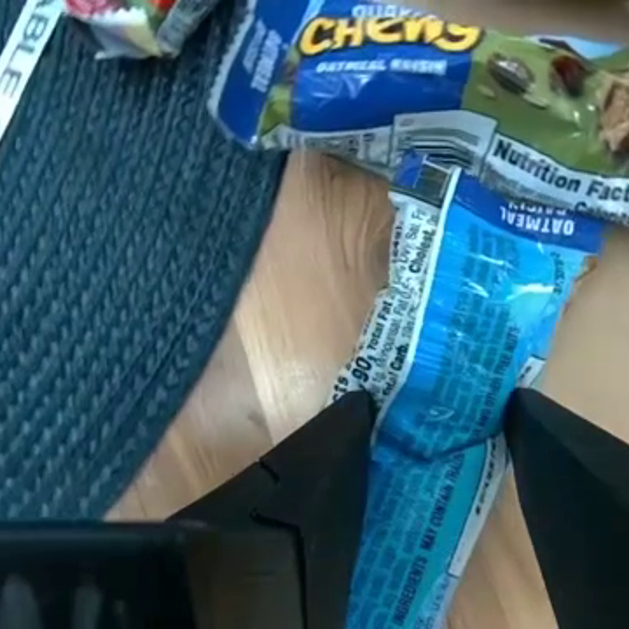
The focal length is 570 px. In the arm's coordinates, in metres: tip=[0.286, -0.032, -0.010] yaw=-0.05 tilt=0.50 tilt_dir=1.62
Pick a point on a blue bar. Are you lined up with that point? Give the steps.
Blue bar: pixel (462, 332)
Going straight down, the gripper lands at: (443, 418)
Error right in the picture ~ 0.003 m
Error up in the picture ~ 0.015 m
Picture right, in the arm's axes = (cos(yaw), sin(yaw)) = (cos(-0.05), sin(-0.05)) = (0.999, -0.050)
Picture up, in the arm's axes = (-sin(yaw), cos(yaw)) = (0.050, 0.999)
Move = error right * picture right + error up * picture up = 0.003 * (0.999, -0.050) + 0.015 * (0.050, 0.999) = (0.004, 0.015) m
Goal = tip + move = (0.286, -0.032) + (0.004, 0.015) = (0.290, -0.017) m
Distance to move = sqrt(0.004**2 + 0.015**2) = 0.016 m
Lined up (within 0.02 m)? 0.016 < 0.02, so yes
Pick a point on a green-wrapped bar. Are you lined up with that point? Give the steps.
Green-wrapped bar: pixel (596, 105)
Going straight down, the gripper lands at: (443, 418)
Error right in the picture ~ 0.026 m
Error up in the picture ~ 0.052 m
Picture right, in the arm's axes = (cos(yaw), sin(yaw)) = (cos(-0.05), sin(-0.05)) = (0.999, -0.050)
Picture up, in the arm's axes = (-sin(yaw), cos(yaw)) = (0.050, 0.999)
Move = error right * picture right + error up * picture up = 0.026 * (0.999, -0.050) + 0.052 * (0.050, 0.999) = (0.029, 0.051) m
Goal = tip + move = (0.286, -0.032) + (0.029, 0.051) = (0.315, 0.019) m
Distance to move = sqrt(0.029**2 + 0.051**2) = 0.059 m
Lined up (within 0.02 m)? 0.059 >= 0.02, so no
